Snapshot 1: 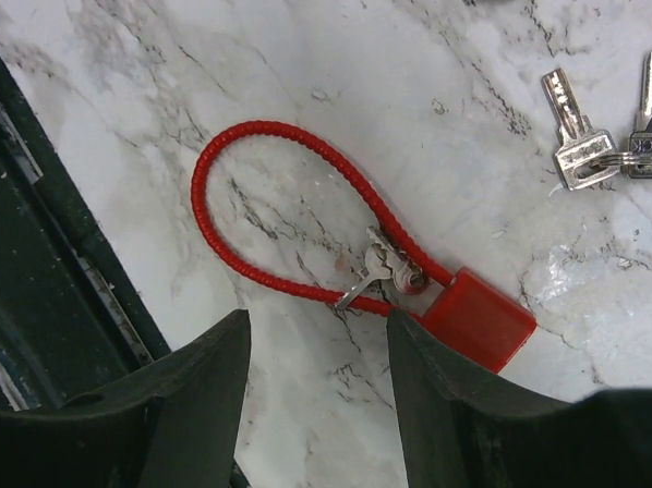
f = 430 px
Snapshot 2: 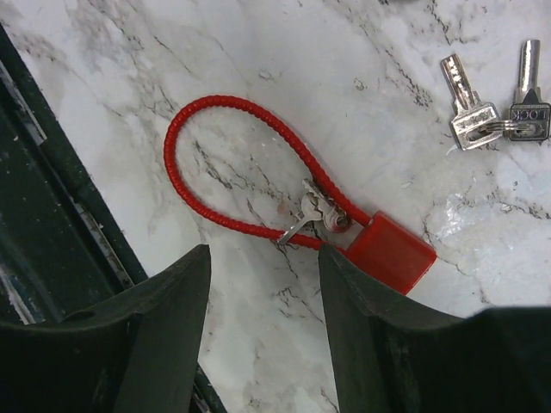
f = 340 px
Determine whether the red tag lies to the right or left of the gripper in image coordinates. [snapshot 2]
Right
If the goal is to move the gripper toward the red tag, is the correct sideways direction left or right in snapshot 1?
Right
